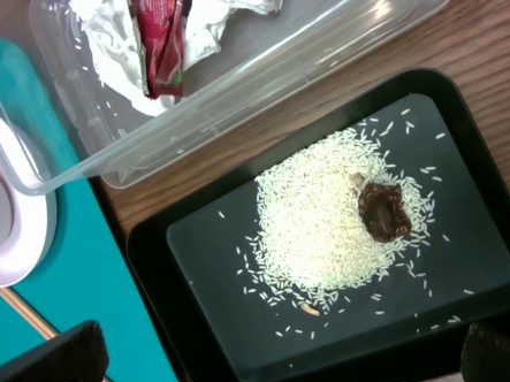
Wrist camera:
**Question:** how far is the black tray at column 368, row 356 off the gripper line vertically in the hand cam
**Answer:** 16.2 cm down

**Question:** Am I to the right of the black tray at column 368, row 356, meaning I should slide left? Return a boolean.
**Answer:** false

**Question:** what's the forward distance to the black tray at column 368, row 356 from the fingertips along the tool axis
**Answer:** 15.0 cm

